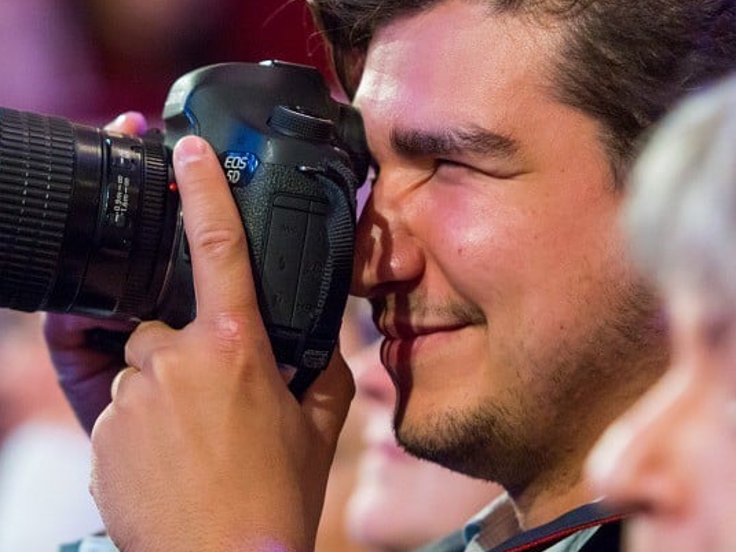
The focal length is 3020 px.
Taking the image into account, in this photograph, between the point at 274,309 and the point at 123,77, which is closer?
the point at 274,309

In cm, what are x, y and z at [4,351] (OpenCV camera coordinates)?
(-64, 13, 529)

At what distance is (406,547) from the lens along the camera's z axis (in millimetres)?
3317

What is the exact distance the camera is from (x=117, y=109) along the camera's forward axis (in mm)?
6122

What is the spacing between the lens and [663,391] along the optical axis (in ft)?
3.58

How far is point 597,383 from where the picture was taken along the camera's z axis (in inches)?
86.2

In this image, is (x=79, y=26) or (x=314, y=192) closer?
(x=314, y=192)

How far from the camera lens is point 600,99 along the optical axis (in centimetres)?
217

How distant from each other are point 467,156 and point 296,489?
1.07 feet

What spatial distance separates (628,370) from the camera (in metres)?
2.19

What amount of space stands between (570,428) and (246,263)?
0.29 meters

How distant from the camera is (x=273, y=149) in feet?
7.09

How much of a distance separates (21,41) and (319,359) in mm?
4400

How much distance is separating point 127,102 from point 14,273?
404cm

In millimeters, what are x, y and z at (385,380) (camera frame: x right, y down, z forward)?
(19, 109, 3153)

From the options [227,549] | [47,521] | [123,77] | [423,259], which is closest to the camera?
[227,549]

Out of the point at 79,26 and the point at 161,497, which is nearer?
the point at 161,497

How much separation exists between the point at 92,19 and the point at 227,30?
31cm

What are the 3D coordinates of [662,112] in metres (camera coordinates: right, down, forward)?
(0.21, -0.12, 2.17)

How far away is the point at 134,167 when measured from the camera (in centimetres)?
220

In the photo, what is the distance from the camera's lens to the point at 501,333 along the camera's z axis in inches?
85.7

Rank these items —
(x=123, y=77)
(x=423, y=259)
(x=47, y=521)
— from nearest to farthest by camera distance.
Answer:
1. (x=423, y=259)
2. (x=47, y=521)
3. (x=123, y=77)

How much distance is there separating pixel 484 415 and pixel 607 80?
26 cm
